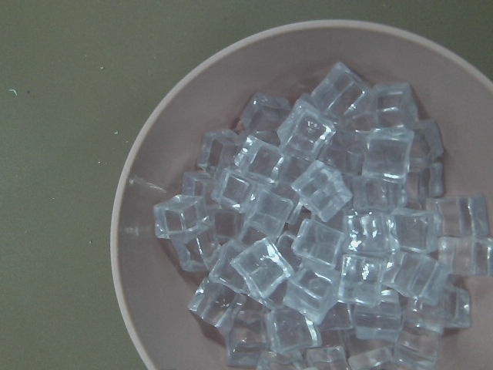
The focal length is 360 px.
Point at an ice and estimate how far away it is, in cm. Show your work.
Pixel: (320, 188)
Edges: (305, 172), (340, 207)
Size in pixels = √((340 - 305)² + (207 - 172)²) = 49 px
Physical size ≈ 2.7 cm
Distance = focal length · physical size / size in pixels = 360 · 2.7 / 49 = 19.8 cm
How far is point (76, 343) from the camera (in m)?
0.259
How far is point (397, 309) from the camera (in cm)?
19.5
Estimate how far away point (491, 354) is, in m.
0.175
